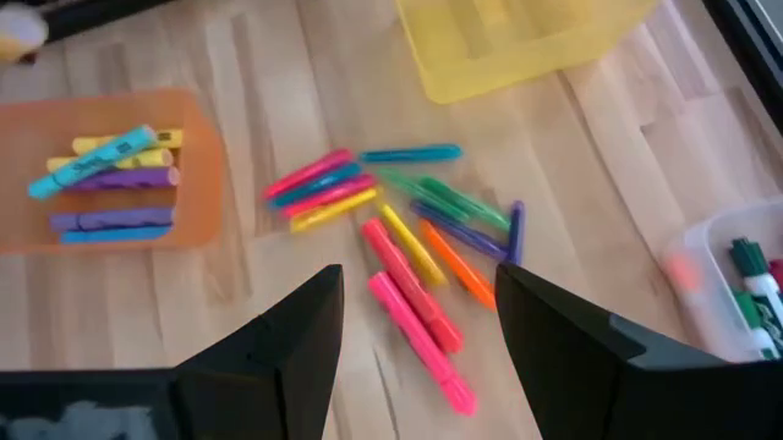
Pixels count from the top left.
Q1. Which side of the orange bin located at x=42, y=124 would you tap to send it away from the middle of the picture, left or right?
A1. Right

Q2. Using screen coordinates where y increases downward, is the dy needed to move a cursor from the yellow marker located at x=436, y=279 to the pink marker located at x=460, y=396 negative or positive?
A2. Positive

